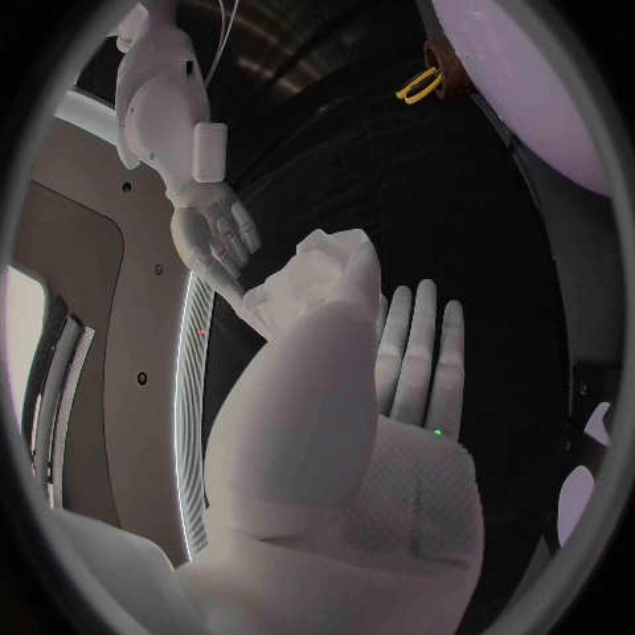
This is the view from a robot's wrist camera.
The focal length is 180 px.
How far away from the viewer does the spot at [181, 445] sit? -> 100.7 cm
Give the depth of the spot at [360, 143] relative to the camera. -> 67.2 cm
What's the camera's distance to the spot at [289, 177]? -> 93.5 cm
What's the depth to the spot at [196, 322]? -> 121.9 cm
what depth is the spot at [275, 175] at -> 102.4 cm
